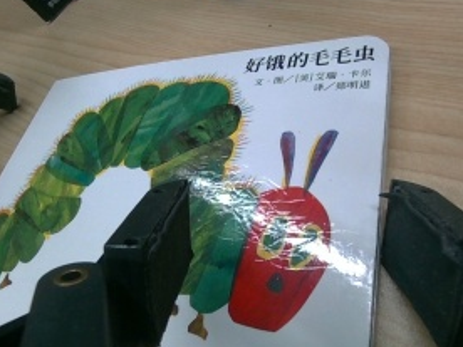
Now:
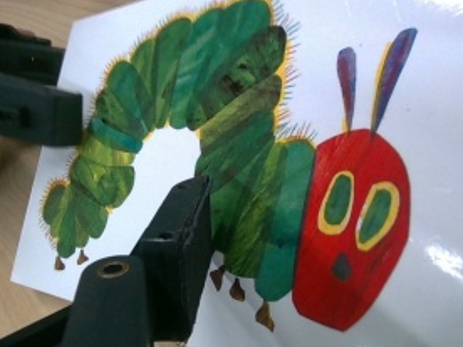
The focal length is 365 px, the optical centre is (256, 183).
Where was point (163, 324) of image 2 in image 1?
on the gripper
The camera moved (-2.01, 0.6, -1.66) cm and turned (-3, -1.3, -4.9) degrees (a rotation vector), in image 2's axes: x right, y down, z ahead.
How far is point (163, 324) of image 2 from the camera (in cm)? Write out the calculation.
Match in image 1: it moves with the camera, so can't triangulate
Depth ≈ 6.9 cm
